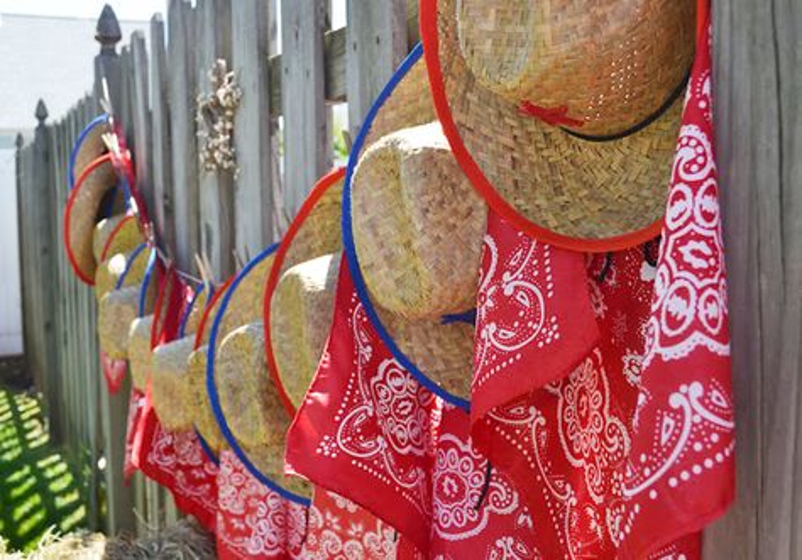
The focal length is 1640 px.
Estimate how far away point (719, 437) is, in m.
1.48
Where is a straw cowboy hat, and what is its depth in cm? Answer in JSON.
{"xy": [415, 236], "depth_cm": 173.2}
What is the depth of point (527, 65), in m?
1.58
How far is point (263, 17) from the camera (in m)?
2.47
